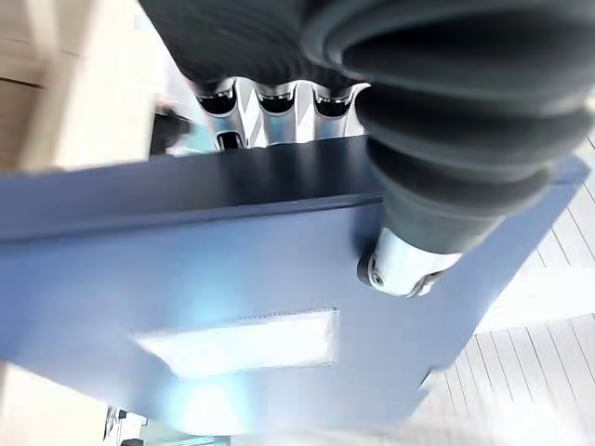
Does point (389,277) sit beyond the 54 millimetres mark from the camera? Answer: Yep.
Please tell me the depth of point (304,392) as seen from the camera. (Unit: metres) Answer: About 0.230 metres from the camera.
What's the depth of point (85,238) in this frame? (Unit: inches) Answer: About 3.8 inches.
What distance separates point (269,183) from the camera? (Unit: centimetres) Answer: Estimated at 9.6 centimetres.
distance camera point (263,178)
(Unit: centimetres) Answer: The depth is 9.8 centimetres.
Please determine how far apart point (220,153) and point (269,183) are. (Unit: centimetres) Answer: approx 2.7 centimetres
